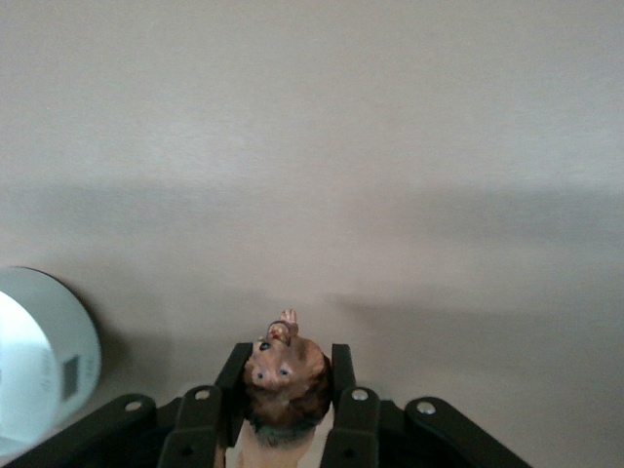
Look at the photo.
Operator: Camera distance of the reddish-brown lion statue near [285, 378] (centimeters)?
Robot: Roughly 12.1cm from the viewpoint.
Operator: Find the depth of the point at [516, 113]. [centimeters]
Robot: Depth: 20.7cm.
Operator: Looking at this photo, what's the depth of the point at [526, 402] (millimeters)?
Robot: Estimated at 230mm.
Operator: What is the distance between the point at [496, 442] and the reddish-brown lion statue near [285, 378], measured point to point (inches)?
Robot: Somewhere around 2.4in.
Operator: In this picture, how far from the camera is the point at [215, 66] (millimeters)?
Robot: The camera is 224mm from the point at [215, 66].
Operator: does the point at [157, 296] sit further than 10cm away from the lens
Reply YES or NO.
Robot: YES
